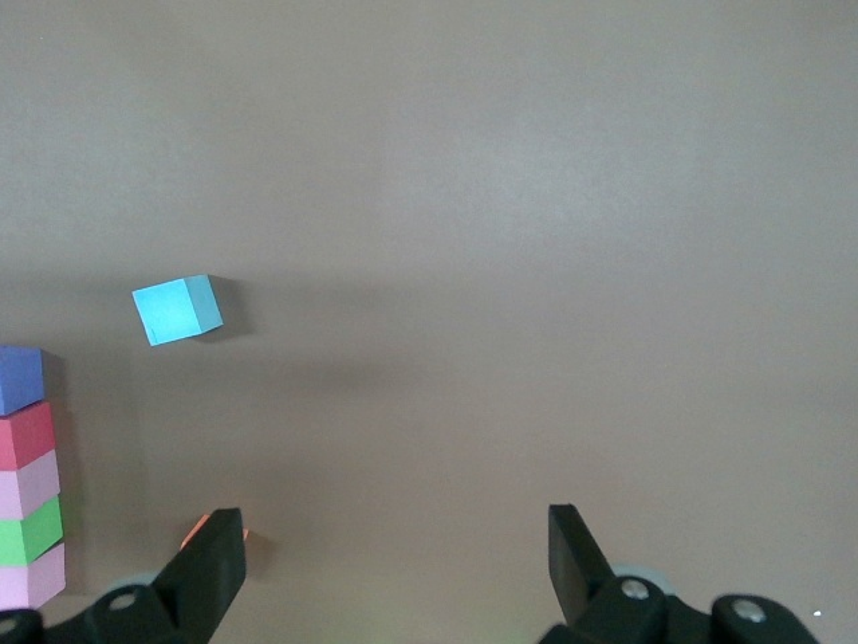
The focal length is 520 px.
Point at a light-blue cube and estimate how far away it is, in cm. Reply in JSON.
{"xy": [177, 310], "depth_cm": 54.5}
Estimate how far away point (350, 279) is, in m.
0.596
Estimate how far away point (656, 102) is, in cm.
55.0
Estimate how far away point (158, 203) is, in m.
0.584
